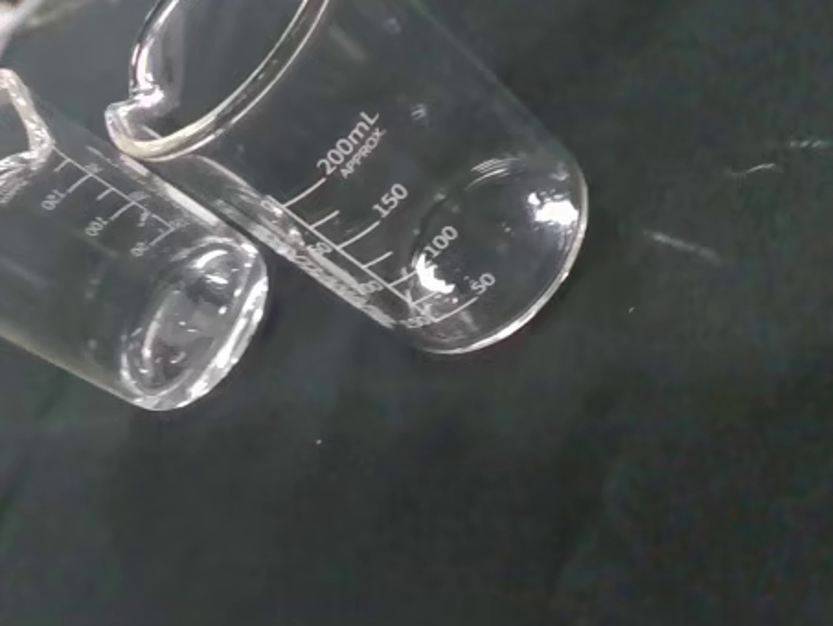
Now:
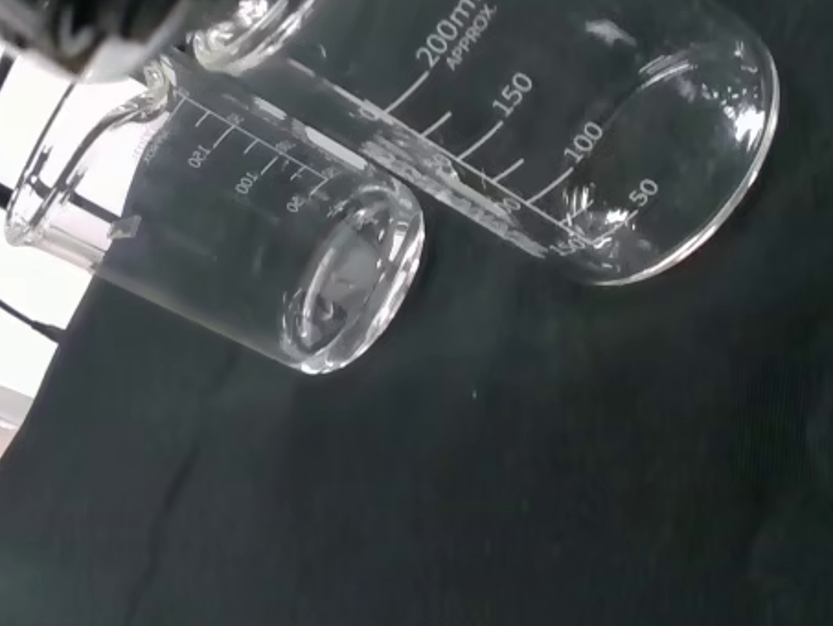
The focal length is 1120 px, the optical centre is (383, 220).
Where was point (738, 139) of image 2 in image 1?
[554, 242]
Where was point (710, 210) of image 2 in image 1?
[530, 299]
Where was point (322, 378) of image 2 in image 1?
[162, 414]
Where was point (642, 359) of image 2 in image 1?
[470, 418]
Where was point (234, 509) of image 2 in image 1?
[64, 535]
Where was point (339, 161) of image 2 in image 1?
[190, 214]
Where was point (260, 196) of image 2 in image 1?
[108, 239]
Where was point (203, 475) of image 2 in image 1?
[27, 502]
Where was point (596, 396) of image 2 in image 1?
[429, 447]
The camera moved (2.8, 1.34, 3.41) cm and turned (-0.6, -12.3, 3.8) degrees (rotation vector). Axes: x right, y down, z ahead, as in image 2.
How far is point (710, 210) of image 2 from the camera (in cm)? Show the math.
In image 1: (530, 299)
Lens distortion: small
With the camera's turn undone = (530, 299) rotated by (0.6, 12.3, -3.8) degrees = (790, 272)
Shift in x = 790 - 710 = 80 px
Pixels from centre = 790 - 383 = 407 px
Depth = (focal length · move right - pixels from centre · move ahead) / shift = (1120 · 2.8 - 407 · 3.41) / 80 = (3136 - 1387.87) / 80 = 1748.13 / 80 = 21.9 cm
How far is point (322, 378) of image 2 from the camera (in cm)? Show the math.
In image 1: (162, 414)
Lens distortion: small
With the camera's turn undone = (162, 414) rotated by (0.6, 12.3, -3.8) degrees = (418, 405)
Shift in x = 418 - 322 = 96 px
Pixels from centre = 418 - 383 = 35 px
Depth = (focal length · move right - pixels from centre · move ahead) / shift = (1120 · 2.8 - 35 · 3.41) / 96 = (3136 - 119.35) / 96 = 3016.65 / 96 = 31.4 cm
